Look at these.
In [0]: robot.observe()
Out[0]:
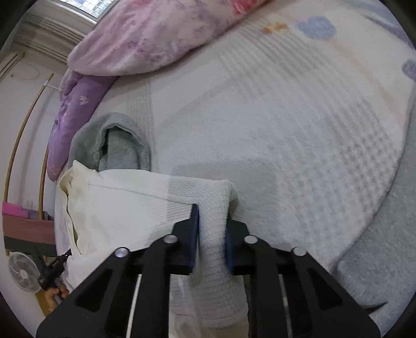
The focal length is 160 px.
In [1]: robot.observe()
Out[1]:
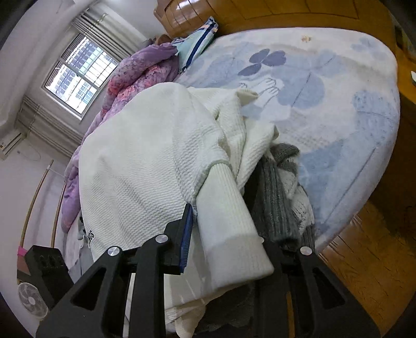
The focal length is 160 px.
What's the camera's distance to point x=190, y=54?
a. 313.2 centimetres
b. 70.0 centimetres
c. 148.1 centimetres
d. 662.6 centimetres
b
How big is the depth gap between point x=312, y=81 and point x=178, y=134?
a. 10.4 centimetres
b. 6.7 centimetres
a
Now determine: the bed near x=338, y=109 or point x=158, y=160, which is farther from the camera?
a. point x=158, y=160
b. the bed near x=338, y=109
b
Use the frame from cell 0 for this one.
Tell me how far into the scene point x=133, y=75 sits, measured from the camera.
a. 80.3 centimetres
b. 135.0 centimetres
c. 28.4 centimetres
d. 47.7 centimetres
c
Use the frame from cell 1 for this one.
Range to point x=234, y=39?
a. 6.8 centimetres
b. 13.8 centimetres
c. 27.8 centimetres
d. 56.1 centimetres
d
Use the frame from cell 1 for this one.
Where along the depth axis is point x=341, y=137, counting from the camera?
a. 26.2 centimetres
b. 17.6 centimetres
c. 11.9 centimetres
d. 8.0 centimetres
b
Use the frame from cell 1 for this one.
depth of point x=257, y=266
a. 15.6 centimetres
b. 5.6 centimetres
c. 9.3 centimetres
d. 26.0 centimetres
b
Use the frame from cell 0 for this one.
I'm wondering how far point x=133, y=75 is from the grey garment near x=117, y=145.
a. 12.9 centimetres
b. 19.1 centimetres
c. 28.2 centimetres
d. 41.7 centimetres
b
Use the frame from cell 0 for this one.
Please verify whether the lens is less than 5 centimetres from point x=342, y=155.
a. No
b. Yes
a
